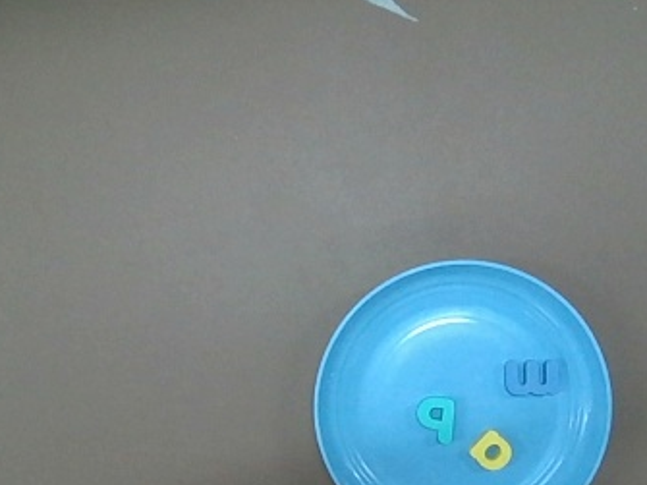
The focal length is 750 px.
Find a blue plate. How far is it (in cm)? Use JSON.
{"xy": [462, 387], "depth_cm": 51.9}
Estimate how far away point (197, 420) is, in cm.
53.7
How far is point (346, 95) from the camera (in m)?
0.52
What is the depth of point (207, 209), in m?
0.53
